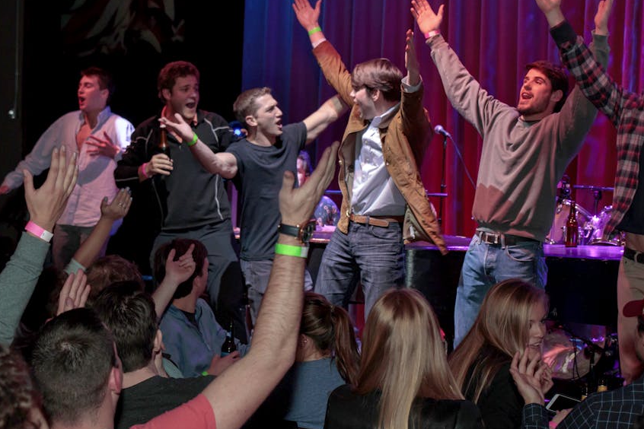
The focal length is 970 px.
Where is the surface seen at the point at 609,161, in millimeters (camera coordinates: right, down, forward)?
(2346, -432, 7955)

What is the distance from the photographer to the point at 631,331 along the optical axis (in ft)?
13.6

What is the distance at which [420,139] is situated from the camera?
17.2 feet

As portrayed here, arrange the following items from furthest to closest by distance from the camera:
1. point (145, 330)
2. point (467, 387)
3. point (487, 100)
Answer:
1. point (487, 100)
2. point (467, 387)
3. point (145, 330)

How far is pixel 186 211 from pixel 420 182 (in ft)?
5.05

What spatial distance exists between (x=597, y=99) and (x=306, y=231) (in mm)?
2751

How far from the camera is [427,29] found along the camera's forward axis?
5.31 meters

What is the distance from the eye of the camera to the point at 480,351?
3.37 m

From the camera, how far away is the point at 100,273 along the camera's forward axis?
13.5 ft

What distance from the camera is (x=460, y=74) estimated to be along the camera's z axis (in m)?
5.30

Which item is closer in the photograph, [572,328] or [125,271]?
[125,271]

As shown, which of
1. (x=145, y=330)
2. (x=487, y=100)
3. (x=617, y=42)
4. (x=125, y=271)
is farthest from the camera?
(x=617, y=42)

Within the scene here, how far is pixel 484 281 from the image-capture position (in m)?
5.04

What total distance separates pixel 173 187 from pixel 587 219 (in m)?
2.78

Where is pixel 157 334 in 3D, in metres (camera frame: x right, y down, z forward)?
(-0.51, 0.37, 3.02)

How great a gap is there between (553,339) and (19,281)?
364 centimetres

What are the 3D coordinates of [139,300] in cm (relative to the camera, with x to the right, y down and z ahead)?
(-52, 25, 277)

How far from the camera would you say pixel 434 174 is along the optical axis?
9.01 meters

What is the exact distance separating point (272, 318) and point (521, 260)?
10.1ft

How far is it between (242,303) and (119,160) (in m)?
1.35

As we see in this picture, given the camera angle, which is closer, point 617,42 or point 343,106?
point 343,106

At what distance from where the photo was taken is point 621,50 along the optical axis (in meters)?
8.00

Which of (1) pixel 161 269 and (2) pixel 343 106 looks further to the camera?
(2) pixel 343 106
